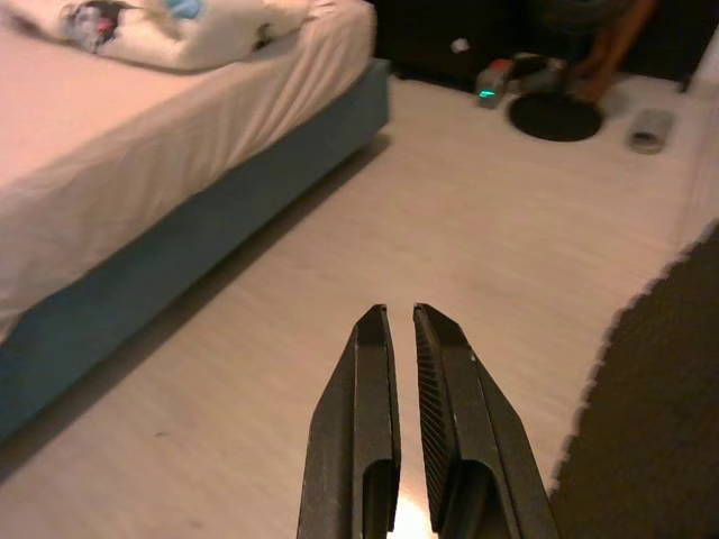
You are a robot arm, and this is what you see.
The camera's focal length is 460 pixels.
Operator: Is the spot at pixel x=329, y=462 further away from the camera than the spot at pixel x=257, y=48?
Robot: No
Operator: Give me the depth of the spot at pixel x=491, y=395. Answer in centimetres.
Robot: 7.7
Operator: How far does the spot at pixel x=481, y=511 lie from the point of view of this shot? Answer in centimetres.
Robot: 7.3
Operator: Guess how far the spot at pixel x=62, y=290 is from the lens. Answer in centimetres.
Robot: 77.7
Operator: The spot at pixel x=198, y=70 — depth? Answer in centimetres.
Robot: 88.6
